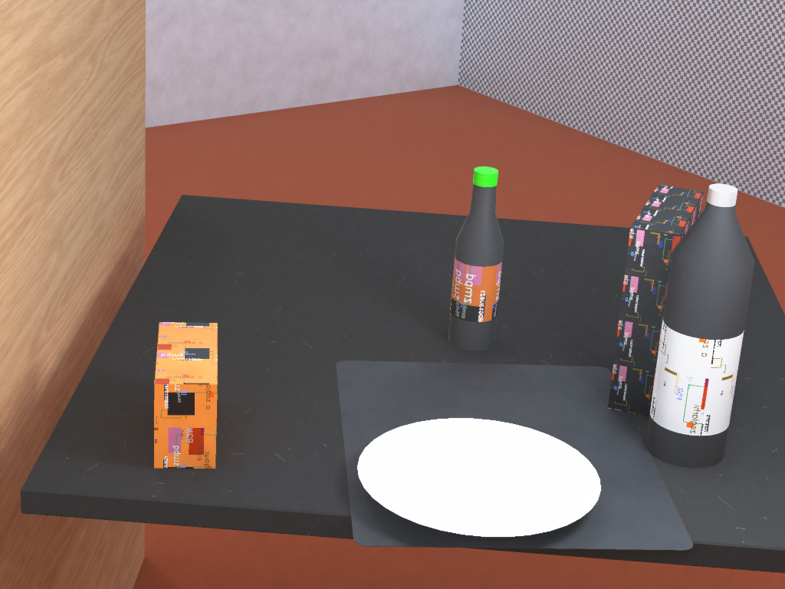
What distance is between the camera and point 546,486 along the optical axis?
166.7 centimetres

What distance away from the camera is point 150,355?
1923mm

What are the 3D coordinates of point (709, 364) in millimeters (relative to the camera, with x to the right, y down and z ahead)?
(341, 75, 1688)

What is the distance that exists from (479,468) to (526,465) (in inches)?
2.06

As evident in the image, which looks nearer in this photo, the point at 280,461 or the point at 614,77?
the point at 280,461

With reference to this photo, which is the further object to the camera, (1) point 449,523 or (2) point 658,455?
(2) point 658,455

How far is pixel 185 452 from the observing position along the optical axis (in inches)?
65.21

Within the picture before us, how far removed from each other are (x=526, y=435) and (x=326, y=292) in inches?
19.56

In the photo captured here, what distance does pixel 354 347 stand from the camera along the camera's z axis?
1.983 meters

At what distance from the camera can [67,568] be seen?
2137 mm

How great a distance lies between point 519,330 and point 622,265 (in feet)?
1.037

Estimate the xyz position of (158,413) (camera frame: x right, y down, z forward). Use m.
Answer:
(-0.244, 0.124, 1.636)

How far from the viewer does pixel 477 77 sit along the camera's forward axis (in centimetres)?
584.8

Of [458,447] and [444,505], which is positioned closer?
[444,505]

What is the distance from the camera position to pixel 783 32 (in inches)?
184.44

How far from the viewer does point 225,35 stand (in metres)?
5.243

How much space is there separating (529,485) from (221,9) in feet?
12.408
